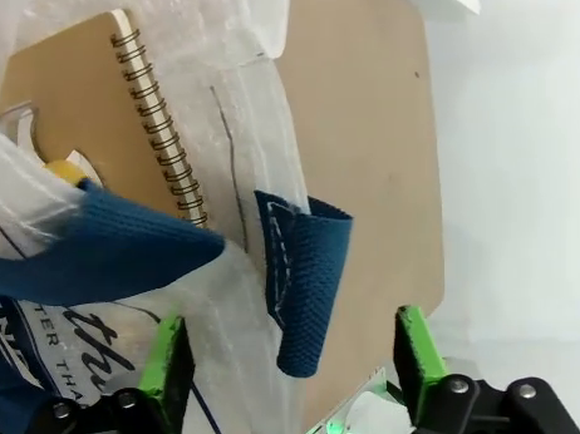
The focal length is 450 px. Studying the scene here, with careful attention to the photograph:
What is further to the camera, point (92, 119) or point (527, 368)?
point (527, 368)

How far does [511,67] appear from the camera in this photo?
45.11 inches

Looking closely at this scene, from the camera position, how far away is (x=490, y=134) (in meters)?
1.222

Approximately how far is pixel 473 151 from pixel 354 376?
2.989ft

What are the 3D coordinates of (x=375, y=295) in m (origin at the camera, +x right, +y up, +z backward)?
(0.124, -0.114, -0.642)

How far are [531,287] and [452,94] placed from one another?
0.632 m

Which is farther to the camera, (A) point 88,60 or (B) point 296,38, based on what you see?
(B) point 296,38

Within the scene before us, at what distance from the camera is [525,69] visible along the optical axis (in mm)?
1121

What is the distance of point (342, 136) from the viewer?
22.56 inches

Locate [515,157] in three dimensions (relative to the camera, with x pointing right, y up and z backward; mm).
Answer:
(645, 174, -1184)

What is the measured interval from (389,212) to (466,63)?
811 mm

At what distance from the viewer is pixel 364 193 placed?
2.029 feet

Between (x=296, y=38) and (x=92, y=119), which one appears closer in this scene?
(x=92, y=119)

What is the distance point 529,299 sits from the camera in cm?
121.0

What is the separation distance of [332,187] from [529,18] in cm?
97.7

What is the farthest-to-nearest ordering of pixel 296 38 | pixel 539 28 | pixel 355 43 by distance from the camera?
pixel 539 28 > pixel 355 43 > pixel 296 38

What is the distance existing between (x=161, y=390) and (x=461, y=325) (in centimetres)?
141.4

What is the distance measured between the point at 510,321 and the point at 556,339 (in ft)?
0.527

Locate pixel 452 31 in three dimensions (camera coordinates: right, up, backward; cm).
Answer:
(48.8, 56.9, -124.2)

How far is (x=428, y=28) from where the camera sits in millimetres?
1290

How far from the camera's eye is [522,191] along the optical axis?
118.6 centimetres

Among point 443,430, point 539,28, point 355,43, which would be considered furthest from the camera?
point 539,28

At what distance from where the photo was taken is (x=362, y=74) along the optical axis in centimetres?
61.6
